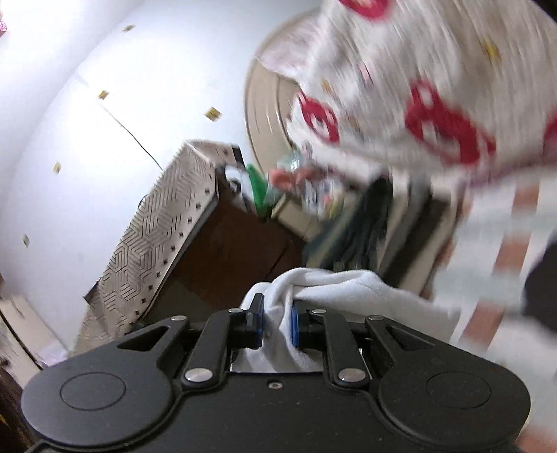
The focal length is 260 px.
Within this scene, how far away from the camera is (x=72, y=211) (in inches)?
56.82

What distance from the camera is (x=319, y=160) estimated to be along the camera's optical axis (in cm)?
103.0

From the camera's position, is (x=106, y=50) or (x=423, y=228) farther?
(x=106, y=50)

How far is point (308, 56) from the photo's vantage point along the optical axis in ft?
2.128

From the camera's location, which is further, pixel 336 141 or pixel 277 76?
pixel 277 76

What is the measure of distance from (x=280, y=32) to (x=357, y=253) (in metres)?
1.613

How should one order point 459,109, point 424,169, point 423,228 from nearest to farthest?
point 459,109 < point 423,228 < point 424,169

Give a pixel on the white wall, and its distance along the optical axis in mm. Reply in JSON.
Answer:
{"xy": [69, 104], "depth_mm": 1373}

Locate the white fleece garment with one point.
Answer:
[348,289]

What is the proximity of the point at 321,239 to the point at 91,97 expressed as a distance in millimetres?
1992

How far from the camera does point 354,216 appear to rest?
0.500m

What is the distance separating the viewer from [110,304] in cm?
76.8

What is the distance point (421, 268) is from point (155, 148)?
1559 millimetres

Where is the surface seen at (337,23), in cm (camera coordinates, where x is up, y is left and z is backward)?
(50.9, -14.7, -43.6)

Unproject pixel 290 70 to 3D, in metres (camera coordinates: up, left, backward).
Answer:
(0.951, -0.087, -1.227)

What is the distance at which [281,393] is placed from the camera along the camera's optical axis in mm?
52

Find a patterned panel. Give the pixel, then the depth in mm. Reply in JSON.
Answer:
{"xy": [156, 233], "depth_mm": 778}

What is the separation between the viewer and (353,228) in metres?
0.489

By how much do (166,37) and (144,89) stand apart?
0.471 metres

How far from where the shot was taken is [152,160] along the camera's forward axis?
4.754ft
